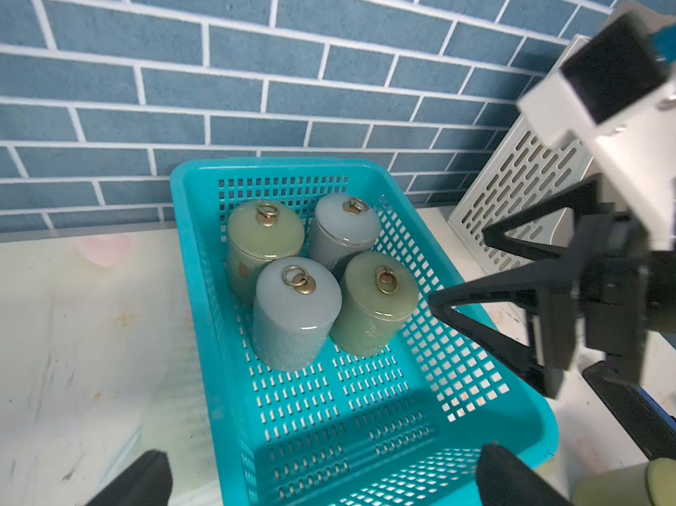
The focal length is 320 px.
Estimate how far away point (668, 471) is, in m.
0.28
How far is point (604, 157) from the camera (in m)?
0.12
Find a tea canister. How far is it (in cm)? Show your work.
Pixel: (296, 305)
Endpoints: (289, 370), (303, 258)
Apparent size = sqrt((303 - 289)^2 + (370 - 258)^2) = 113 px
Actual size: about 11.0 cm
Depth = focal length * actual size / apparent size = 320 * 11.0 / 113 = 31.2 cm
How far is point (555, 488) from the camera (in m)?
0.35
